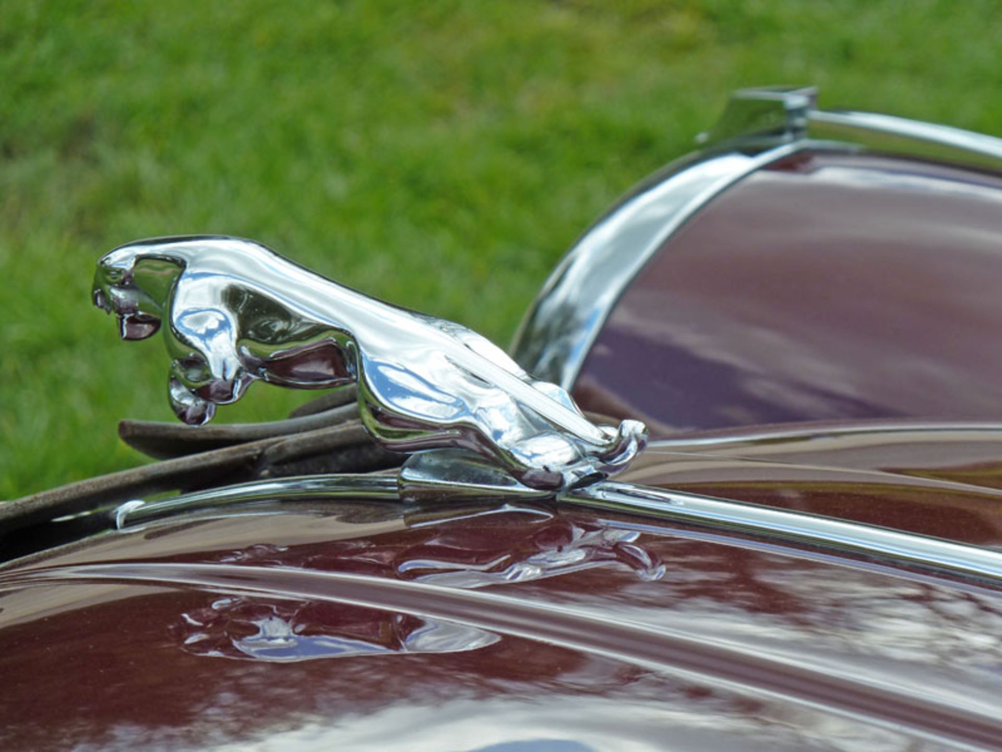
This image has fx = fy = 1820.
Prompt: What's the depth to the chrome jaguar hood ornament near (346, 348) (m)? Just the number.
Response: 0.574

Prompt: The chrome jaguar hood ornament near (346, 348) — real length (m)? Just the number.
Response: 0.180

